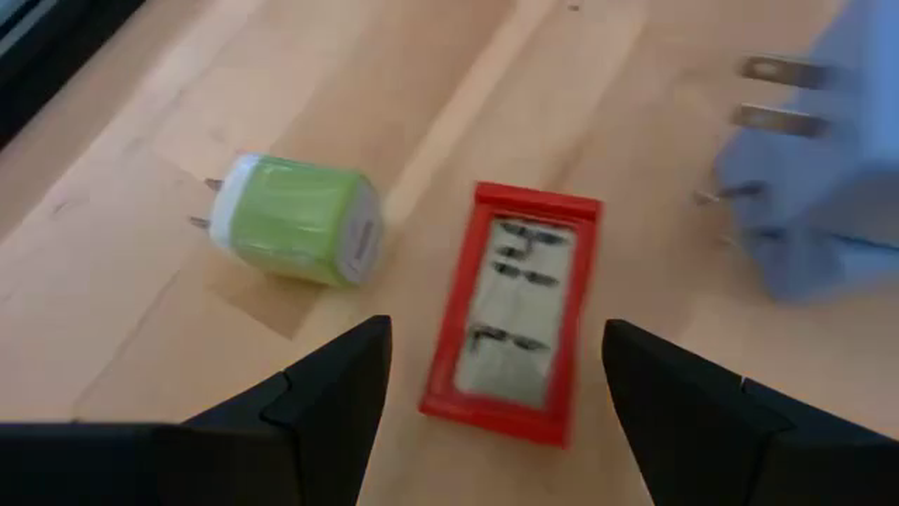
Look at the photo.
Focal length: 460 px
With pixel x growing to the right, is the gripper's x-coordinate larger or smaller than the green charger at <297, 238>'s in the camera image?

larger

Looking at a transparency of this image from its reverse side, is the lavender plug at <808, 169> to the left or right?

left

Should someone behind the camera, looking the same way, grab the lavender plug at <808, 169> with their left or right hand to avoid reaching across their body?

right

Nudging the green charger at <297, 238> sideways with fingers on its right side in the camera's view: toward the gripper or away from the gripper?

away from the gripper

